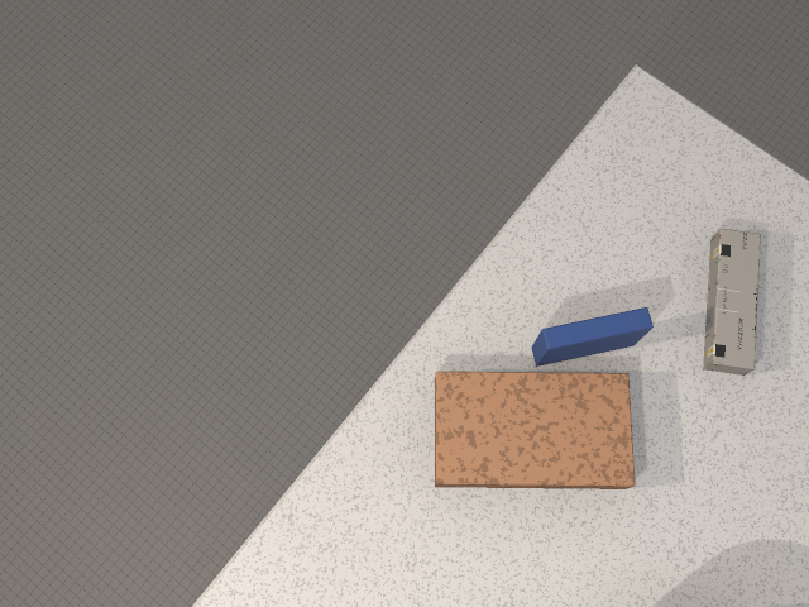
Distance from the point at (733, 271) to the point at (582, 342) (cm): 10.4 cm
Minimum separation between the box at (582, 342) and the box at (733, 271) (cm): 3.9 cm
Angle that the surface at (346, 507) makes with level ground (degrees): 0 degrees
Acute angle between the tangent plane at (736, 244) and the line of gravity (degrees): 90 degrees
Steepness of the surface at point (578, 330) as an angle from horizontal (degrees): 1 degree
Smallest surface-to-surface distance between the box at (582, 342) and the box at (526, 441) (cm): 0.7 cm
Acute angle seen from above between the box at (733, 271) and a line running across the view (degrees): 81 degrees
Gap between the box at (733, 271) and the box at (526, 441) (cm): 4.7 cm
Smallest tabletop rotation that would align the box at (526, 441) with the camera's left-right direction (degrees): 1 degree
